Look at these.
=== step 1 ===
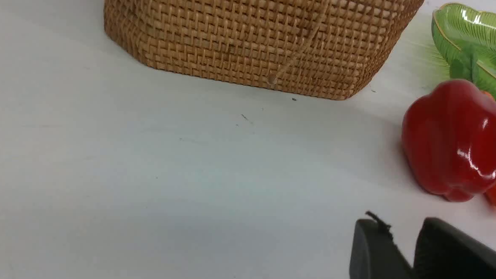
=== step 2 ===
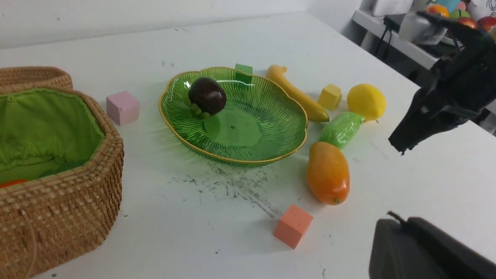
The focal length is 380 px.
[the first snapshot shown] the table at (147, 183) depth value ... 9.4 inches
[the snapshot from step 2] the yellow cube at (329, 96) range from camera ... 30.4 inches
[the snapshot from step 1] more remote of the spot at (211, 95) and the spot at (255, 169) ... the spot at (211, 95)
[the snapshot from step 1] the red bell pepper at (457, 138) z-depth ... 11.3 inches
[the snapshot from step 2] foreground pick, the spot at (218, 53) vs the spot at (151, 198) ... the spot at (151, 198)
